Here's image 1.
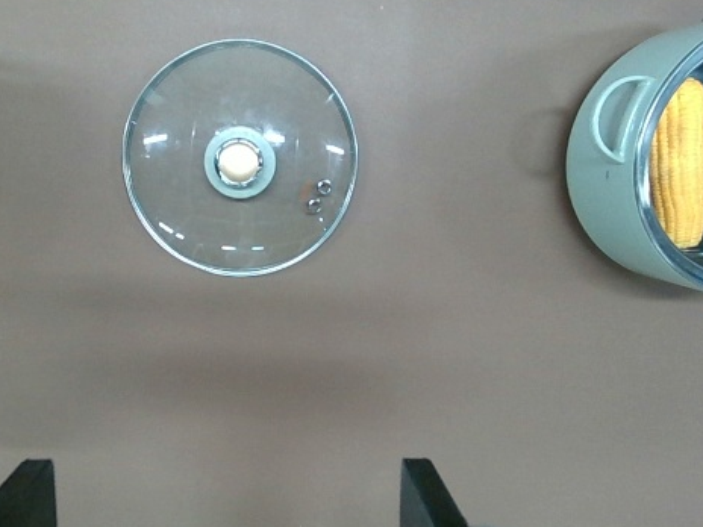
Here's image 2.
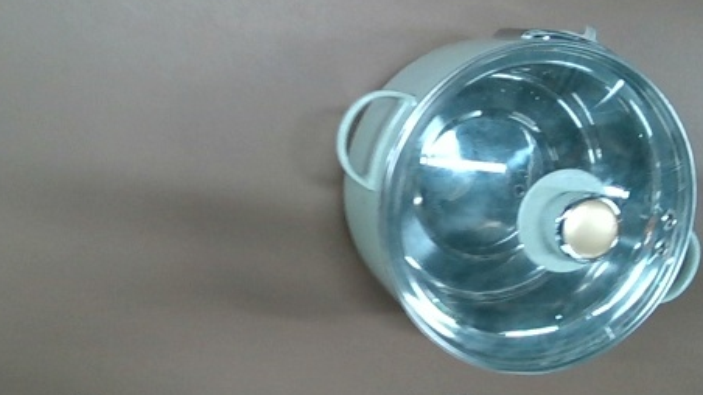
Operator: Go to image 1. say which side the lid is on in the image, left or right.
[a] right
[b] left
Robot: b
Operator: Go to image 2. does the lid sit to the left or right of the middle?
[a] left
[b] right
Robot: b
